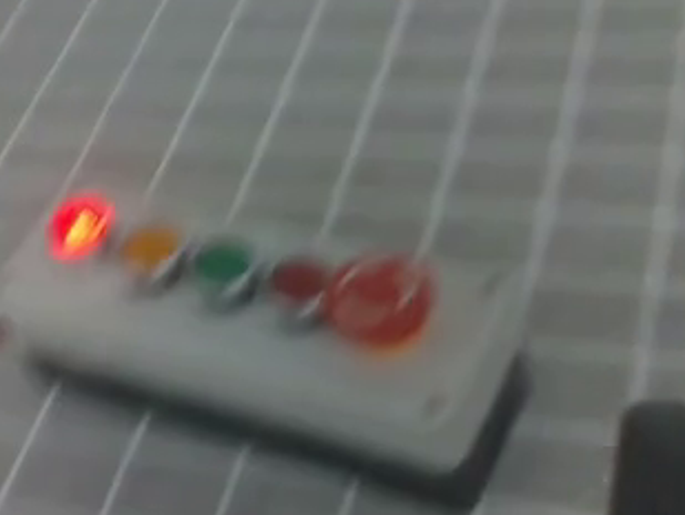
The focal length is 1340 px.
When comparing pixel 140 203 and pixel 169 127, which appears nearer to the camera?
pixel 140 203

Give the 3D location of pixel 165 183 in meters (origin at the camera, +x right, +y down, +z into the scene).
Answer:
(-0.088, -0.037, 0.665)

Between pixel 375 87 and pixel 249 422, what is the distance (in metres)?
0.23

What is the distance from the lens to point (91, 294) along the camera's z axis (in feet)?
1.72

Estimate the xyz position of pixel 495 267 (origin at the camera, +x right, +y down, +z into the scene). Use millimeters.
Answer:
(65, 4, 583)

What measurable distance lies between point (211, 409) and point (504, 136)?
207 mm

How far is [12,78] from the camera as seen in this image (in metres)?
0.76

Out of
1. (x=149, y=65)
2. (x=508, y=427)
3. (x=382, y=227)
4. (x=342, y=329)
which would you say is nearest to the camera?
(x=342, y=329)

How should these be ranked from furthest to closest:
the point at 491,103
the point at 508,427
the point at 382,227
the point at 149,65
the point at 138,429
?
1. the point at 149,65
2. the point at 491,103
3. the point at 382,227
4. the point at 138,429
5. the point at 508,427

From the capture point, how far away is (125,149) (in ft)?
2.26

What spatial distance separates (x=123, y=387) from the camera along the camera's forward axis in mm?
550

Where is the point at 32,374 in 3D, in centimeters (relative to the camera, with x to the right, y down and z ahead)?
(-13.9, 5.3, 59.1)

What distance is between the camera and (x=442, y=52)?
0.69 metres

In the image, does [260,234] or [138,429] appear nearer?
[260,234]

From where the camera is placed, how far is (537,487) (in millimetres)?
505

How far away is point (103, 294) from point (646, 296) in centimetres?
21.8

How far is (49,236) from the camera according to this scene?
1.786 feet

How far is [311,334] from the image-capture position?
19.12 inches

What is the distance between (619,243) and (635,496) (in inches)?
18.91

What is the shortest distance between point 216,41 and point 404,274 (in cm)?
30.9

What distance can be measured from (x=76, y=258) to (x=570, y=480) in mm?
207

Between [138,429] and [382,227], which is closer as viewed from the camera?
[138,429]

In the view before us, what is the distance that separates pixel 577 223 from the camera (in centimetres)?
59.2
